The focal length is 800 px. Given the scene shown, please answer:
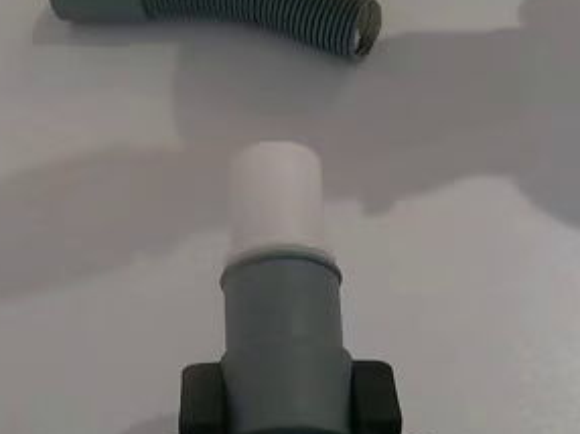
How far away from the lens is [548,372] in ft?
0.764

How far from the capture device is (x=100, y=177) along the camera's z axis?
286 mm

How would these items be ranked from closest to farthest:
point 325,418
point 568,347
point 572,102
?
point 325,418 < point 568,347 < point 572,102

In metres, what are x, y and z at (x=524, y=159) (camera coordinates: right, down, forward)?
(0.079, -0.019, 0.278)

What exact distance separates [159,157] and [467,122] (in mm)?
110

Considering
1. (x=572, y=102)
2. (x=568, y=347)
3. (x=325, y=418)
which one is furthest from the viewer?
(x=572, y=102)

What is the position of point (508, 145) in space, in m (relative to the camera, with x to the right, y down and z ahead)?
(0.075, -0.024, 0.282)

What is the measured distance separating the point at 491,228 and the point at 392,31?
0.096 metres

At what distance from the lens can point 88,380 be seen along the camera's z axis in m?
0.238

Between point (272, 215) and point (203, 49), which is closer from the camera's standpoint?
point (272, 215)

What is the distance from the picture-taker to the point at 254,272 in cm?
16.8

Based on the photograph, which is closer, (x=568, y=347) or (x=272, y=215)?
(x=272, y=215)

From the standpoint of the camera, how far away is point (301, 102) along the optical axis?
0.301m

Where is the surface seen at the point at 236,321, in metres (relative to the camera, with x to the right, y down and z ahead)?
(-0.011, 0.022, 0.166)

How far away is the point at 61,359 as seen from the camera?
0.242m

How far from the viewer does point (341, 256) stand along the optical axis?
260 millimetres

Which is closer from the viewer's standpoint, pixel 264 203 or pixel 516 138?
pixel 264 203

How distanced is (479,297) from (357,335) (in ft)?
0.131

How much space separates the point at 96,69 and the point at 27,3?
0.187 ft

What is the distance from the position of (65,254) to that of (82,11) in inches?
4.10

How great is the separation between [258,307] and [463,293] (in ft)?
0.343

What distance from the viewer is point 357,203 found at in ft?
0.893

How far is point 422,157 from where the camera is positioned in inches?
11.10
